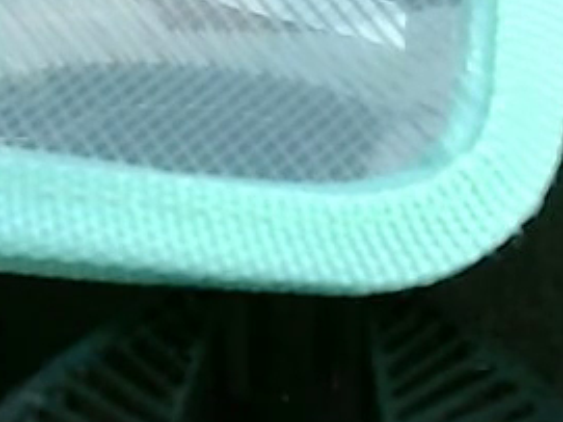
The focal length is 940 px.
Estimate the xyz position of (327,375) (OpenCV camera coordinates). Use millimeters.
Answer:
(7, 25, 150)

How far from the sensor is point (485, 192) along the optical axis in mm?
116

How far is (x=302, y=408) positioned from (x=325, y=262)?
46 millimetres

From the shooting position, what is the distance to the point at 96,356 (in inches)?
4.22

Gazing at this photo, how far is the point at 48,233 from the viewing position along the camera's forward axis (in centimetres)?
11.1

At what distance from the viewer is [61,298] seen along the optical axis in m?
0.156

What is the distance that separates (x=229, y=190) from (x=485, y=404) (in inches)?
1.49

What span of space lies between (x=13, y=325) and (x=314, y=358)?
0.049 metres

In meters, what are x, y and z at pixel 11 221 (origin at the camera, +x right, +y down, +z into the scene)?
(-0.031, 0.001, 0.111)

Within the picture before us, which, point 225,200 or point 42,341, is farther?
point 42,341

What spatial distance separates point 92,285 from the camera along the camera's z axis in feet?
0.511

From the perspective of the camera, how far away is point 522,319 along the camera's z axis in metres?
0.153

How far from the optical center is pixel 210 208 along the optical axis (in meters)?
0.112

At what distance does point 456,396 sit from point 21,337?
0.269 ft

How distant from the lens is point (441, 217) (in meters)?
0.114

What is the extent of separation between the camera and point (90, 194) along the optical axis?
0.112m

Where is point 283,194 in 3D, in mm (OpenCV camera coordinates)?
(0, -2, 113)

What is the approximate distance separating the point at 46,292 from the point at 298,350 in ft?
0.139
